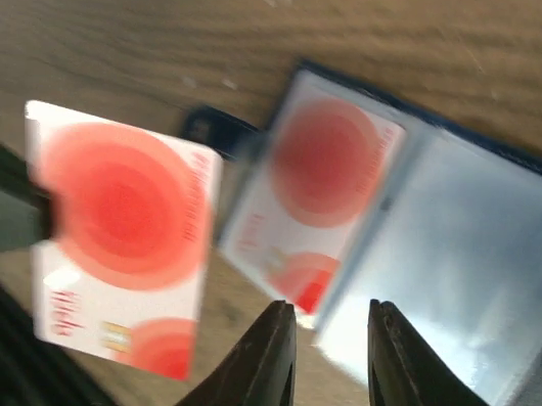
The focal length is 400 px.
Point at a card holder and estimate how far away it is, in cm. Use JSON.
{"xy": [516, 263], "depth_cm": 12.6}
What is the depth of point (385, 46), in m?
0.171
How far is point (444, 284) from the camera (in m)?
0.136
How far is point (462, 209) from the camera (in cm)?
13.5
